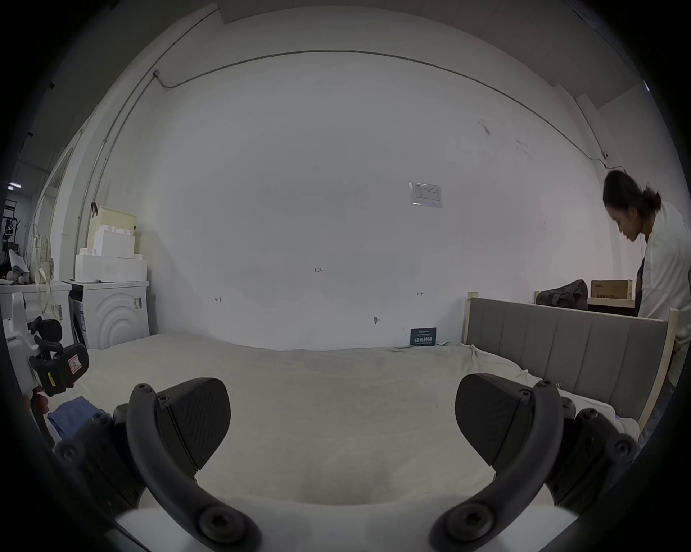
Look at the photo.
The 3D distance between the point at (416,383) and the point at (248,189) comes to 140.1cm.
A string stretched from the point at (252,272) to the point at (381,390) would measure 94.9cm.
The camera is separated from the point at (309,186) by 116.5cm.
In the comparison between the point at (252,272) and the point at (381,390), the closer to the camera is the point at (381,390).
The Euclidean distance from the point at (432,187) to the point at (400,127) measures 52.6cm.
